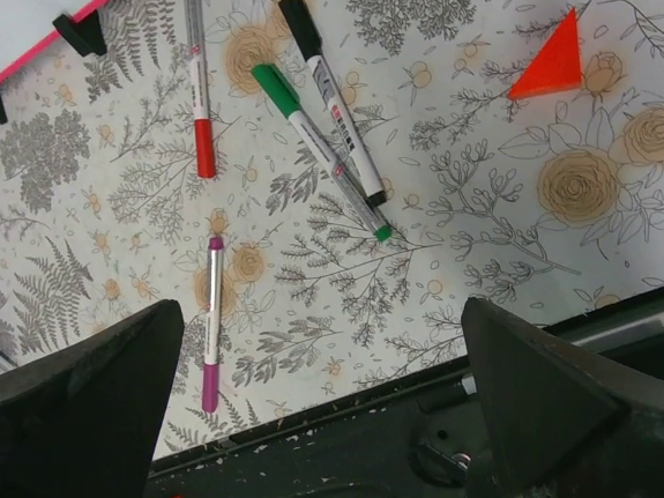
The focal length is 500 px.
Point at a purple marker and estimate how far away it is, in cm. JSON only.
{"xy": [216, 246], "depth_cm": 36.9}
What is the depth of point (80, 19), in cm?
37.0
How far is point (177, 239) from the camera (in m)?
0.396
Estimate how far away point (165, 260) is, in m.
0.406
